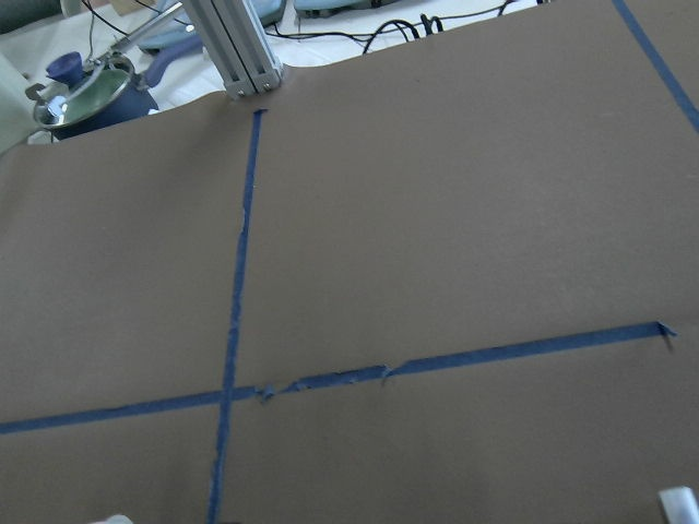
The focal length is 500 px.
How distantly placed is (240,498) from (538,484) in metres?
0.192

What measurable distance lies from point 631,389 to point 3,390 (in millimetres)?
510

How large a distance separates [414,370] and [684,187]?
24.6 centimetres

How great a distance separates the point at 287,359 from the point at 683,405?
26.3 centimetres

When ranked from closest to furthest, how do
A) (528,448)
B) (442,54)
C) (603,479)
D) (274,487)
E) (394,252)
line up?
(603,479)
(528,448)
(274,487)
(394,252)
(442,54)

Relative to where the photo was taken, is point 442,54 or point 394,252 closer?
point 394,252

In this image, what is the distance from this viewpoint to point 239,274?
45.5cm

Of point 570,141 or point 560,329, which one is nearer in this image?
point 560,329

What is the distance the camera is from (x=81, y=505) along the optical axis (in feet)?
1.212

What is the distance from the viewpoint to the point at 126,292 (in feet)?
1.583

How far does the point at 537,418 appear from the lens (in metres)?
0.316

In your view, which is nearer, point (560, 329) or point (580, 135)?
point (560, 329)

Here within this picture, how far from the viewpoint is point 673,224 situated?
1.195ft

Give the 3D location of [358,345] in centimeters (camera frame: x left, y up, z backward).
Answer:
(-0.6, -6.4, -38.1)

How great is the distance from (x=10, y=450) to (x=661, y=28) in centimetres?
69.7

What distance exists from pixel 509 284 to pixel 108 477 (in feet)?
1.088

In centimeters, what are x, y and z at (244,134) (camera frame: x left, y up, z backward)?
(12.1, 14.3, -57.3)

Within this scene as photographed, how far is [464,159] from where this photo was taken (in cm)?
45.8

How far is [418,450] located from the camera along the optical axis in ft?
1.067

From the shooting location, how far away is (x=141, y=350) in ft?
1.432

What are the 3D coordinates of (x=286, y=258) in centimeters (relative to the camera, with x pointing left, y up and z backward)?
(5.7, 0.2, -45.0)

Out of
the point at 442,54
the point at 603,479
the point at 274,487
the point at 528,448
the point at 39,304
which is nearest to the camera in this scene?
the point at 603,479

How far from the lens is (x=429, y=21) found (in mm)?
636
